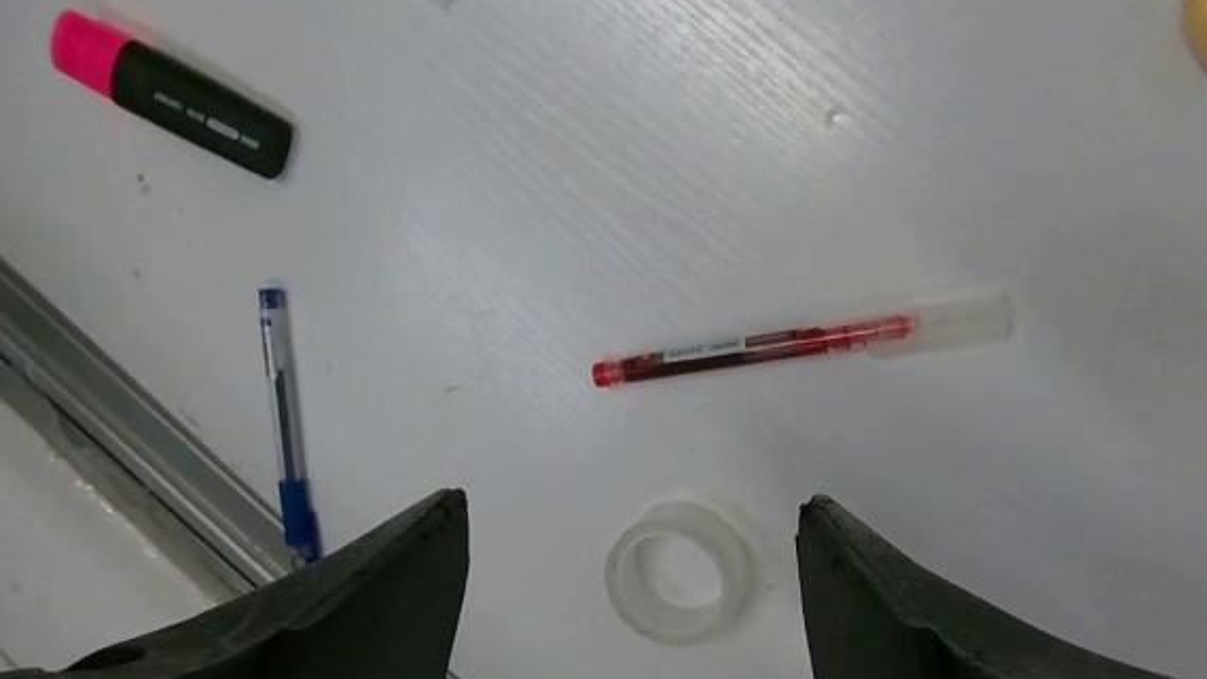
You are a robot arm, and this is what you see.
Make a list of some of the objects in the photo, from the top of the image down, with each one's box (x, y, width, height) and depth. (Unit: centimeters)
- pink and black highlighter: [51, 11, 243, 169], 32.0 cm
- blue pen: [258, 288, 64, 279], 36.8 cm
- red pen: [593, 294, 419, 93], 27.3 cm
- clear tape roll: [606, 501, 150, 144], 32.2 cm

